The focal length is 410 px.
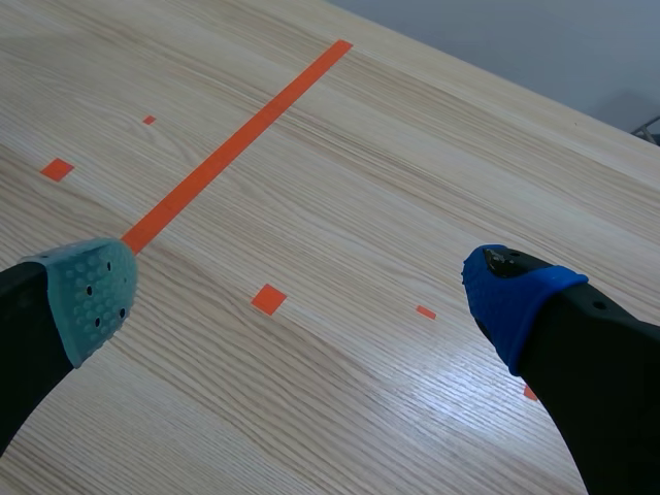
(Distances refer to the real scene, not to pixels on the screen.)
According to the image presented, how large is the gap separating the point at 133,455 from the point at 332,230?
0.21 metres

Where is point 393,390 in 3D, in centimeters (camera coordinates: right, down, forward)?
(4.0, 10.3, 28.5)

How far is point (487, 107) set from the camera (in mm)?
460

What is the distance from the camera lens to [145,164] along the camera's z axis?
357 millimetres

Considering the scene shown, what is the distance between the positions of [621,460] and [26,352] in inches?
4.43

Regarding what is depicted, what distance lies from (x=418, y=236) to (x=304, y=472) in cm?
20.6

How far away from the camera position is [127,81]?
406mm

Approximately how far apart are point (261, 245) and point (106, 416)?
157 mm

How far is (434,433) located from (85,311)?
9.76 inches

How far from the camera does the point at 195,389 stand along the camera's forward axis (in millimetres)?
268

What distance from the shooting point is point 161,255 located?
1.030ft

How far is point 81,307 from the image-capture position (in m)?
0.09

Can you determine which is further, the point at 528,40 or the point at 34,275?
the point at 528,40

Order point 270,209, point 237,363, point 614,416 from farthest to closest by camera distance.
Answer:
point 270,209 → point 237,363 → point 614,416

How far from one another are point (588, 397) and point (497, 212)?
13.02 inches

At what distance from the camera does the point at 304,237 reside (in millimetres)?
340

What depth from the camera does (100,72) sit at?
1.340 feet

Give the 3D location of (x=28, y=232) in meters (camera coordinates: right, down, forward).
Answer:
(-0.239, -0.010, 0.308)

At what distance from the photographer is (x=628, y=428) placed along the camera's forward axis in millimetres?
67

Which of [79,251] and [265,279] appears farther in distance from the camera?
[265,279]

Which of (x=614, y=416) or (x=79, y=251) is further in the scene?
(x=79, y=251)

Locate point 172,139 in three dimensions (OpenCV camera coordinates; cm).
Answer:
(-15.3, -9.9, 37.5)

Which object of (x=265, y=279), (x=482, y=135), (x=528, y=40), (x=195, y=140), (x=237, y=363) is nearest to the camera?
(x=237, y=363)
